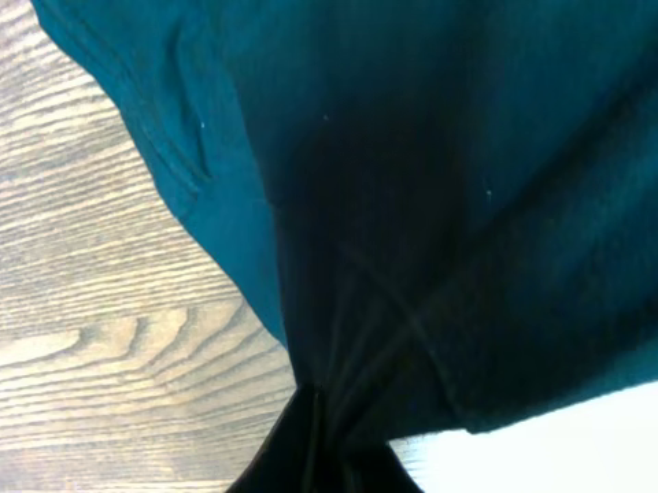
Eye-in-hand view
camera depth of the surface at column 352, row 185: 17.9 cm
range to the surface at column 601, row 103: 15.2 cm
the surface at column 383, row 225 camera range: 18.1 cm
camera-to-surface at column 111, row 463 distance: 28.9 cm
